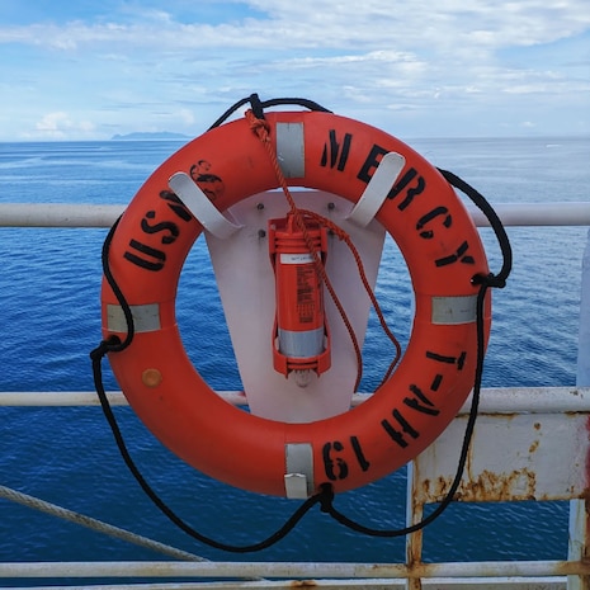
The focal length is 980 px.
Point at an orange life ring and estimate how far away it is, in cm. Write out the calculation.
Pixel: (338, 435)
Edge pixels: (109, 355), (486, 268)
Span in the image = √((486 - 109)² + (355 - 268)²) = 387 px
Physical span ≈ 75.9 cm
Depth = focal length · physical span / span in the image = 980 · 75.9 / 387 = 192.2 cm
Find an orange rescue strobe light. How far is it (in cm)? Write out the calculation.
Pixel: (298, 297)
Edge pixels: (295, 215), (302, 386)
Span in the image = √((302 - 295)² + (386 - 215)²) = 171 px
Physical span ≈ 34.0 cm
Depth = focal length · physical span / span in the image = 980 · 34.0 / 171 = 194.9 cm
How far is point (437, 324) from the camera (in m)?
1.911
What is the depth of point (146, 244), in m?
1.892
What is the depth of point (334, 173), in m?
1.885
